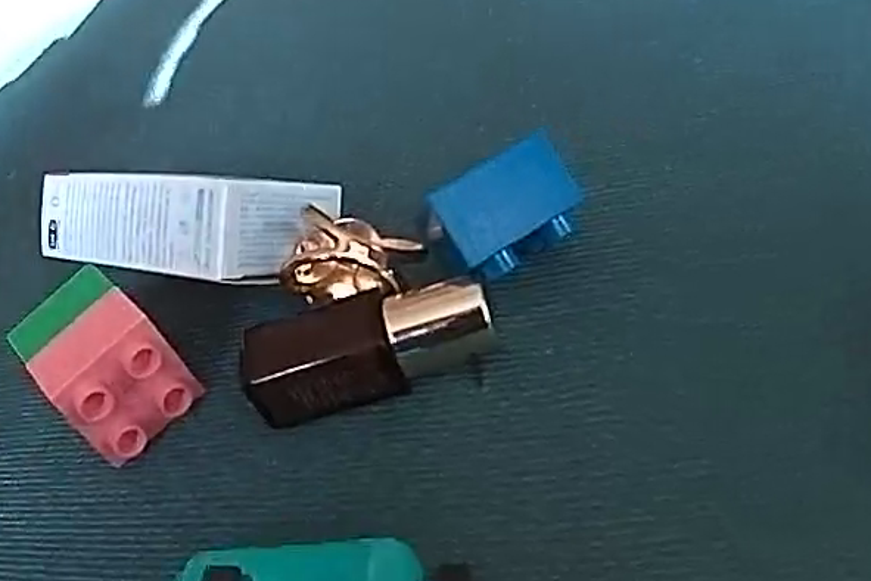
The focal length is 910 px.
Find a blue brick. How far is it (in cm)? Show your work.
Location: (504, 204)
Opposite edges: (441, 251), (570, 171)
Size in pixels = sqrt((570 - 441)^2 + (251 - 171)^2) = 152 px
Actual size ≈ 3.4 cm
Distance from the camera = focal length * actual size / size in pixels = 910 * 3.4 / 152 = 20.4 cm
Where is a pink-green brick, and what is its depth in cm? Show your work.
Location: (105, 367)
Opposite edges: (57, 407), (152, 323)
Size in pixels = sqrt((152 - 57)^2 + (407 - 323)^2) = 127 px
Actual size ≈ 3.0 cm
Distance from the camera = focal length * actual size / size in pixels = 910 * 3.0 / 127 = 21.5 cm
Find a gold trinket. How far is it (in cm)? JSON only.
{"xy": [341, 252], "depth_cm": 21.1}
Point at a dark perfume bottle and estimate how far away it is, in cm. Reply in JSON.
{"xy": [357, 351], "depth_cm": 19.6}
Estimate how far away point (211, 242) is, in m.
0.210
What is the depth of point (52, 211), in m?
0.247
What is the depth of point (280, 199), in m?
0.215
